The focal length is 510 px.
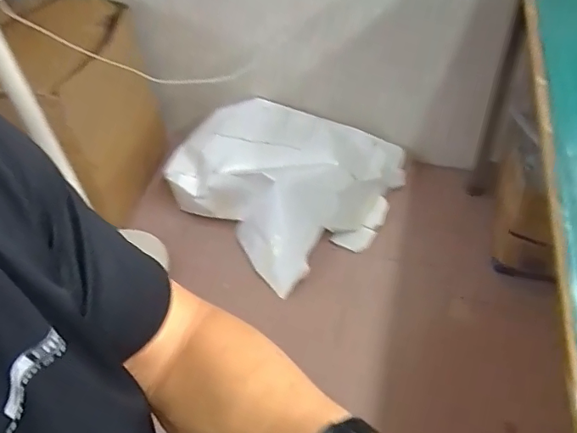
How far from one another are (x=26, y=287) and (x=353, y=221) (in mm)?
1269

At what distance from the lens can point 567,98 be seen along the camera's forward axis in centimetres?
135.9

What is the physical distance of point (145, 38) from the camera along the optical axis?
1.63 meters

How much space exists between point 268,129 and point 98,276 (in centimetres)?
129.7

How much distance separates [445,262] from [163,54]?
42.84 inches

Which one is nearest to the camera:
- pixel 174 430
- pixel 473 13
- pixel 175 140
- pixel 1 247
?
pixel 1 247

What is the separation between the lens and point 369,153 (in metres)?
1.57

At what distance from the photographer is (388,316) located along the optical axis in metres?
1.33

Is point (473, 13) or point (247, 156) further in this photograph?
point (247, 156)

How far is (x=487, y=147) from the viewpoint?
4.808 ft

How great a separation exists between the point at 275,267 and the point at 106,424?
3.690 ft

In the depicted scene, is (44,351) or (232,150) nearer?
(44,351)

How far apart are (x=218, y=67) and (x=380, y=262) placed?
31.60 inches

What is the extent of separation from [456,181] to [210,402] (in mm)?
1416

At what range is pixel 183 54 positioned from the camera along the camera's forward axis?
165.4 cm

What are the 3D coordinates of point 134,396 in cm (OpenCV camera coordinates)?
(-9.9, 11.6, 33.3)

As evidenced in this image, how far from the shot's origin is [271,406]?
320 millimetres

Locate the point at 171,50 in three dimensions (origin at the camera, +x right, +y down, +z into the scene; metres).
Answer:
(-0.375, -0.533, 1.654)

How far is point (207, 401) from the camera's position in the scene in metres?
0.34

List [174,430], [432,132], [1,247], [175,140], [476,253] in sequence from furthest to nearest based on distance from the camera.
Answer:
[175,140]
[432,132]
[476,253]
[174,430]
[1,247]

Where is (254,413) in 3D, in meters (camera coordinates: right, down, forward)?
(-0.022, 0.124, 0.325)

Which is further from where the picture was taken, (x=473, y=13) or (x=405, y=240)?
(x=405, y=240)

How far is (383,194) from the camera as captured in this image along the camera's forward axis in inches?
60.26
